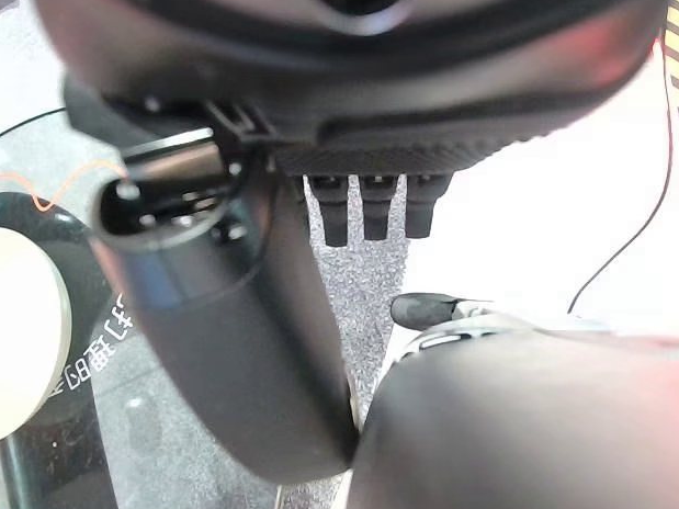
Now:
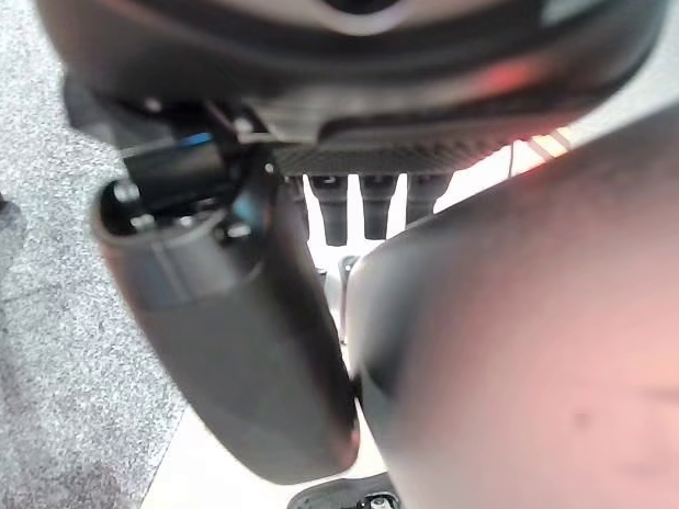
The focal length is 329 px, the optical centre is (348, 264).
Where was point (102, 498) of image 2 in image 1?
[298, 502]
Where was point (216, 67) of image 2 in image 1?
on the gripper
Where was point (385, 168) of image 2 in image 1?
on the gripper
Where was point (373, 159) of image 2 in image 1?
on the gripper
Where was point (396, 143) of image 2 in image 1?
on the gripper
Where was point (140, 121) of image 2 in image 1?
on the gripper
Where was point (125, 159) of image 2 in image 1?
on the gripper
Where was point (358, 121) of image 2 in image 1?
on the gripper
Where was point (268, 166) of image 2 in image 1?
on the gripper
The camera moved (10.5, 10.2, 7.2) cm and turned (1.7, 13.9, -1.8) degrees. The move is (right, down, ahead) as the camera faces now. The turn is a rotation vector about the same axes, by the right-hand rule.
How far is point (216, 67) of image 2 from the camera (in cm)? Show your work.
Match in image 1: it moves with the camera, so can't triangulate
Estimated depth ≈ 5.1 cm
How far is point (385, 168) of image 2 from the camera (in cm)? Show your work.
Match in image 1: it moves with the camera, so can't triangulate
Estimated depth ≈ 8.5 cm
